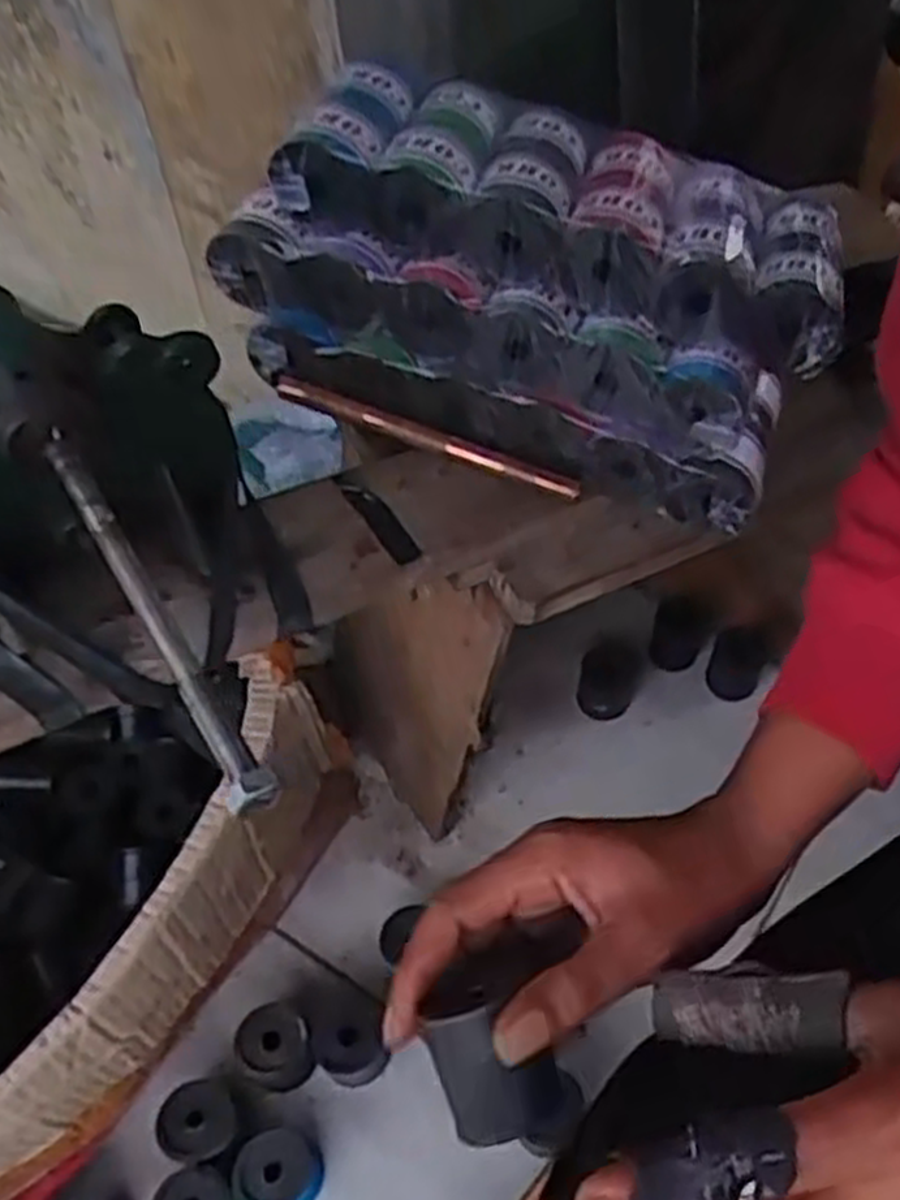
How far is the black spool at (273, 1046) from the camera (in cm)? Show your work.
Opposite edges: (276, 1001), (276, 1092)
Real span ≈ 5.8 cm
Apparent span = 1092 − 1001 = 91 px
Focal length ≈ 1000 px
Depth = focal length × real span ÷ apparent span = 1000 × 5.8 ÷ 91 = 63.7 cm
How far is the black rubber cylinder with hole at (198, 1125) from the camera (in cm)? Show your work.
Opposite edges: (199, 1079), (199, 1163)
Real span ≈ 5.1 cm
Apparent span = 1163 − 1079 = 84 px
Depth = focal length × real span ÷ apparent span = 1000 × 5.1 ÷ 84 = 60.7 cm
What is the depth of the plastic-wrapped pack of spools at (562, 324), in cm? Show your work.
Opposite edges: (265, 170), (830, 357)
Real span ≈ 29.3 cm
Apparent span = √((830 − 265)² + (357 − 170)²) = 595 px
Depth = focal length × real span ÷ apparent span = 1000 × 29.3 ÷ 595 = 49.2 cm
